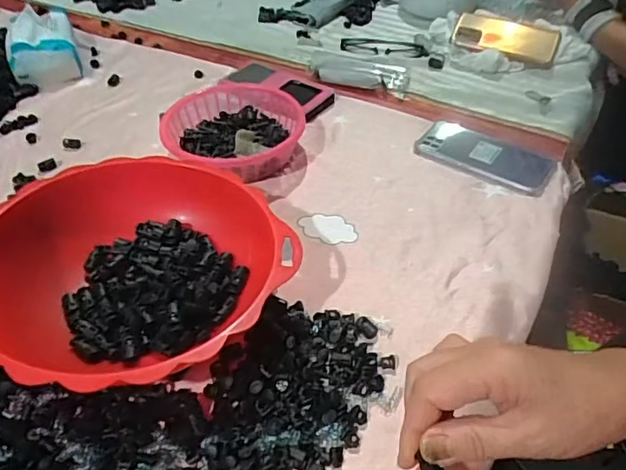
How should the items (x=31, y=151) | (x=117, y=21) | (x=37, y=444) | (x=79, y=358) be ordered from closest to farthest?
(x=37, y=444) < (x=79, y=358) < (x=31, y=151) < (x=117, y=21)

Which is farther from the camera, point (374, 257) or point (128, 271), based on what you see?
point (374, 257)

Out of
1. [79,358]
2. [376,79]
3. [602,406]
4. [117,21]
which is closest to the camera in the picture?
[602,406]

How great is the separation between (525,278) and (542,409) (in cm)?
24.8

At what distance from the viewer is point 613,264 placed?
1.06 meters

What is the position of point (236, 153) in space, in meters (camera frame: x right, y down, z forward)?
(-0.091, -0.097, 0.616)

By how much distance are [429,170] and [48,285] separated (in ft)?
1.41

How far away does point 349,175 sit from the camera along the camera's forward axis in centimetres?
60.9

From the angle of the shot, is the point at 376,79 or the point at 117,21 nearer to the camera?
the point at 376,79

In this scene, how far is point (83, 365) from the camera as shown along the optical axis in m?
0.41

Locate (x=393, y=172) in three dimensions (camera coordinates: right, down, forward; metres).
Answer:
(0.099, -0.076, 0.622)

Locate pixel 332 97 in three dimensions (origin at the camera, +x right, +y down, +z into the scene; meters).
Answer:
(0.029, -0.196, 0.732)

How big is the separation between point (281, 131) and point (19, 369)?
0.41m

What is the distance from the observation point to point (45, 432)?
36.6 cm

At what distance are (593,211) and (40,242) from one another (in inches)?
40.07

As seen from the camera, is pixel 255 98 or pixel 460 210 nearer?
pixel 460 210

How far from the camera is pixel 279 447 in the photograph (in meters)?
0.36

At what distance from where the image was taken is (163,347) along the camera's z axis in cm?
41.8

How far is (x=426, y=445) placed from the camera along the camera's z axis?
0.905 ft

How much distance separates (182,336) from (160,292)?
49mm

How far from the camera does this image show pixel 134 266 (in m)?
0.47

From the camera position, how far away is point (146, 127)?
696mm

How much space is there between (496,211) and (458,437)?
343mm
